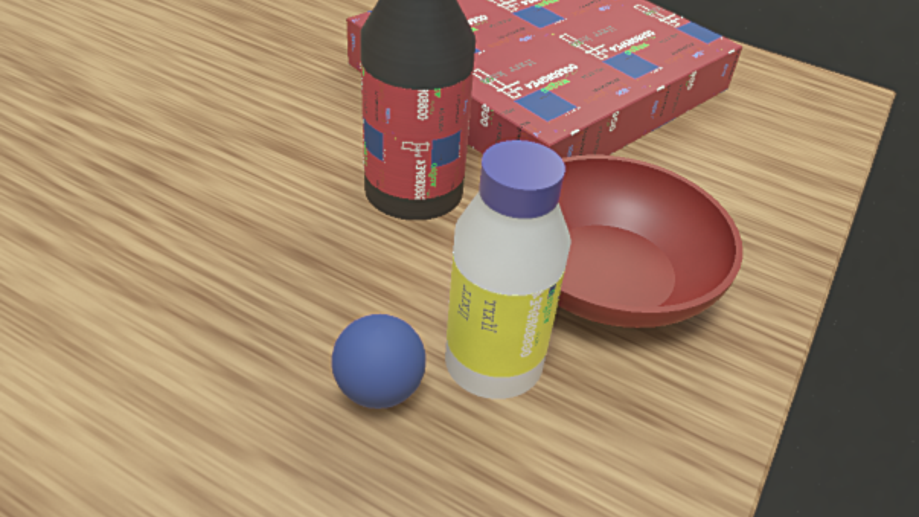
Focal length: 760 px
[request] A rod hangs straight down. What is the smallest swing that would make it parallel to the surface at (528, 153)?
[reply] about 90°
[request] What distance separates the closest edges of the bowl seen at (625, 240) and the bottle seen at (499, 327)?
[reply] about 0.5 cm
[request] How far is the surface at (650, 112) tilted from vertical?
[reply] about 0°
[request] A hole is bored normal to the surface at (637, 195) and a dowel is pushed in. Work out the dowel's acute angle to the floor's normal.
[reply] about 49°
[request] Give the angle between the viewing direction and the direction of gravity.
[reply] about 48°
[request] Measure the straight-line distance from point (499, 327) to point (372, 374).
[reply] about 5.3 cm
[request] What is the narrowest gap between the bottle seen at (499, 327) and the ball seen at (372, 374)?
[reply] about 1.2 cm
